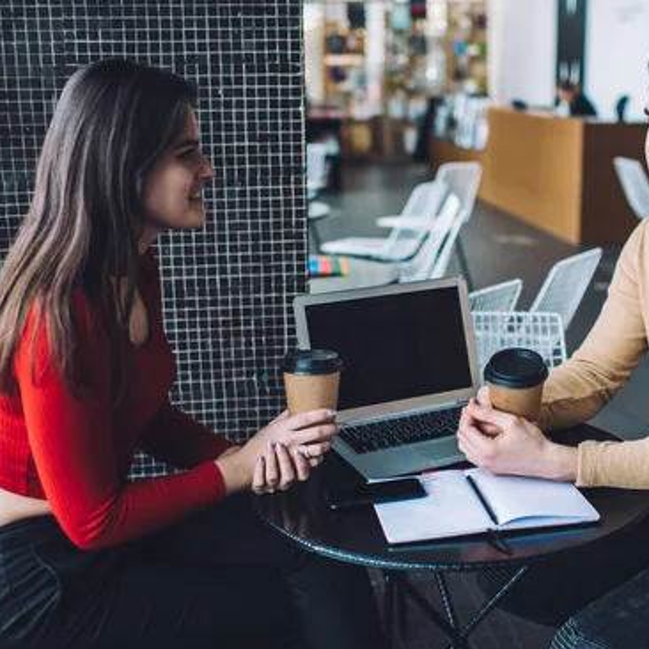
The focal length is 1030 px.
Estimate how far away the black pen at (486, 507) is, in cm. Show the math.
Opposite edges: (467, 474), (504, 553)
Physical span parallel to the image plane ≈ 12.8 cm
Span in the image = √((504 − 467)² + (553 − 474)²) = 87 px
Depth = focal length × physical span / span in the image = 1030 × 12.8 / 87 = 151.5 cm
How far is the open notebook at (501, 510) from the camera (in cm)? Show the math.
Opposite edges: (376, 516), (580, 492)
Physical span parallel to the image plane ≈ 31.1 cm
Span in the image = √((580 − 376)² + (516 − 492)²) = 205 px
Depth = focal length × physical span / span in the image = 1030 × 31.1 / 205 = 156.3 cm
